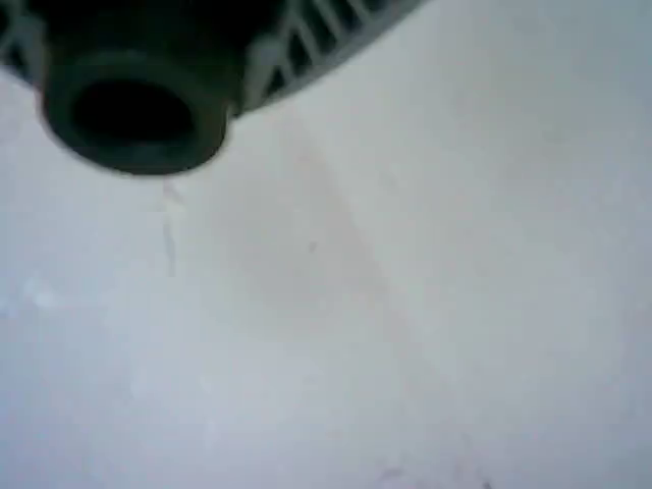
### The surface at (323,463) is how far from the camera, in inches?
It's roughly 8.8 inches from the lens.

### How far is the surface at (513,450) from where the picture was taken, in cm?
That's 20.4 centimetres.

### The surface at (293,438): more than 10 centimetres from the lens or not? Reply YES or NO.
YES.

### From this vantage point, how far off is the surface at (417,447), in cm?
21.3 centimetres or so.

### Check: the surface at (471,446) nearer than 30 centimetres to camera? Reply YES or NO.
YES.

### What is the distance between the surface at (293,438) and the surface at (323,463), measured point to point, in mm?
Looks like 18 millimetres.

